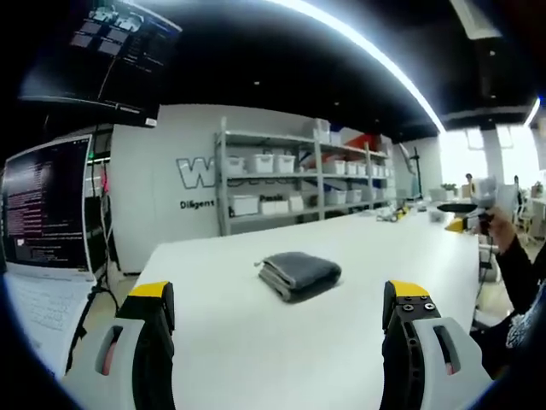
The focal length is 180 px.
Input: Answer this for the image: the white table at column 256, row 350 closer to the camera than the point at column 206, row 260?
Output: yep
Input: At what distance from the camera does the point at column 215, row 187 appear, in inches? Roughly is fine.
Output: 122 in
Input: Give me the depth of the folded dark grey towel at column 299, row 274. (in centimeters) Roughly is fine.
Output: 43 cm
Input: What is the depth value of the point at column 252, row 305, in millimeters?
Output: 379 mm
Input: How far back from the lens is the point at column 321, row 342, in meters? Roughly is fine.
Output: 0.24 m
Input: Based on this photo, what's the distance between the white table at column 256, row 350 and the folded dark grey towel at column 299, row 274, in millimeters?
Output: 230 mm
